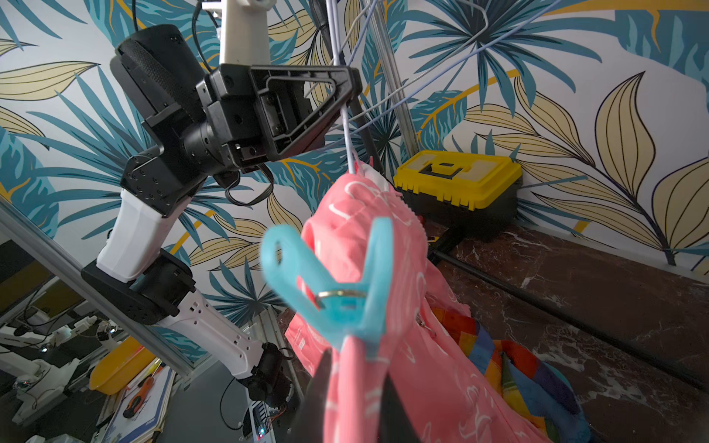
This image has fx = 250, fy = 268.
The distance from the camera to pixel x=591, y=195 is 567 millimeters.
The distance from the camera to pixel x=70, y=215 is 573 millimeters.
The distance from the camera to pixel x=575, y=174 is 571 millimeters.
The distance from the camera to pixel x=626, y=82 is 435 millimeters.
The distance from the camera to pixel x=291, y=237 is 103 millimeters.
